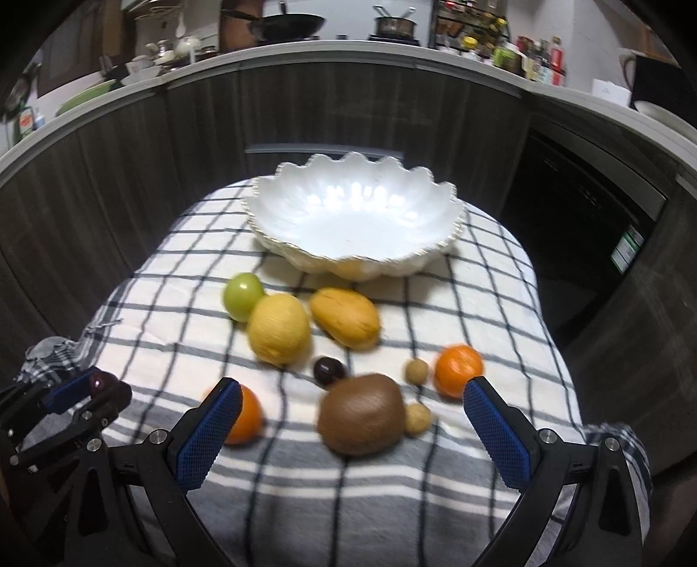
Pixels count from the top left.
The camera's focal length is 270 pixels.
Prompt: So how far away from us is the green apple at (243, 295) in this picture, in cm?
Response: 23.1

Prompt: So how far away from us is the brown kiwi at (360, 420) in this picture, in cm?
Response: 15.6

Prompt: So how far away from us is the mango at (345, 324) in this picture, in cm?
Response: 22.9

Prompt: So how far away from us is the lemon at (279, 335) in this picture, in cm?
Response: 19.8

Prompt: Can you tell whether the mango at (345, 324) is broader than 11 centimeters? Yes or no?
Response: No

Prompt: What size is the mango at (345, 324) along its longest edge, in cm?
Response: 7.7

